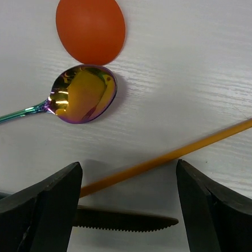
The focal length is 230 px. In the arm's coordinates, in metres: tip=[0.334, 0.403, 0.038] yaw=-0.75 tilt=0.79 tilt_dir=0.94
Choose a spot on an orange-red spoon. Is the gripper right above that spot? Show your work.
Orange-red spoon: pixel (90, 28)
Spot straight below the gripper: (129, 166)
Gap right in the image ≈ -0.018 m
Gap up in the image ≈ 0.084 m
Image right, in the arm's axes = (cos(yaw), sin(yaw)) = (cos(-0.75), sin(-0.75)) = (0.732, -0.682)
Image up, in the arm's axes = (-sin(yaw), cos(yaw)) = (0.682, 0.732)
Move = gap right * image right + gap up * image up = -0.018 * (0.732, -0.682) + 0.084 * (0.682, 0.732) = (0.044, 0.074) m
Target = tip + move = (0.334, 0.403) + (0.044, 0.074) = (0.378, 0.477) m
Length of the move = sqrt(0.044^2 + 0.074^2) = 0.086 m
Lined up (within 0.02 m)? 0.086 >= 0.02, so no
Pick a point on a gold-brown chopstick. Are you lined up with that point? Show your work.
Gold-brown chopstick: pixel (181, 150)
Spot straight below the gripper: (129, 166)
Gap right in the image ≈ 0.034 m
Gap up in the image ≈ 0.011 m
Image right, in the arm's axes = (cos(yaw), sin(yaw)) = (cos(-0.75), sin(-0.75)) = (0.732, -0.682)
Image up, in the arm's axes = (-sin(yaw), cos(yaw)) = (0.682, 0.732)
Move = gap right * image right + gap up * image up = 0.034 * (0.732, -0.682) + 0.011 * (0.682, 0.732) = (0.032, -0.015) m
Target = tip + move = (0.334, 0.403) + (0.032, -0.015) = (0.366, 0.388) m
Length of the move = sqrt(0.032^2 + (-0.015)^2) = 0.035 m
Lined up (within 0.02 m)? 0.035 >= 0.02, so no
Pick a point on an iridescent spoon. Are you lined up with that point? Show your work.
Iridescent spoon: pixel (81, 93)
Spot straight below the gripper: (129, 166)
Gap right in the image ≈ -0.024 m
Gap up in the image ≈ 0.046 m
Image right, in the arm's axes = (cos(yaw), sin(yaw)) = (cos(-0.75), sin(-0.75)) = (0.732, -0.682)
Image up, in the arm's axes = (-sin(yaw), cos(yaw)) = (0.682, 0.732)
Move = gap right * image right + gap up * image up = -0.024 * (0.732, -0.682) + 0.046 * (0.682, 0.732) = (0.014, 0.050) m
Target = tip + move = (0.334, 0.403) + (0.014, 0.050) = (0.348, 0.453) m
Length of the move = sqrt(0.014^2 + 0.050^2) = 0.052 m
Lined up (within 0.02 m)? 0.052 >= 0.02, so no
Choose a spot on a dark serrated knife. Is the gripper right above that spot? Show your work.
Dark serrated knife: pixel (125, 218)
Spot straight below the gripper: (129, 166)
Gap right in the image ≈ -0.004 m
Gap up in the image ≈ -0.038 m
Image right, in the arm's axes = (cos(yaw), sin(yaw)) = (cos(-0.75), sin(-0.75)) = (0.732, -0.682)
Image up, in the arm's axes = (-sin(yaw), cos(yaw)) = (0.682, 0.732)
Move = gap right * image right + gap up * image up = -0.004 * (0.732, -0.682) + (-0.038) * (0.682, 0.732) = (-0.029, -0.025) m
Target = tip + move = (0.334, 0.403) + (-0.029, -0.025) = (0.305, 0.378) m
Length of the move = sqrt((-0.029)^2 + (-0.025)^2) = 0.038 m
Lined up (within 0.02 m)? 0.038 >= 0.02, so no
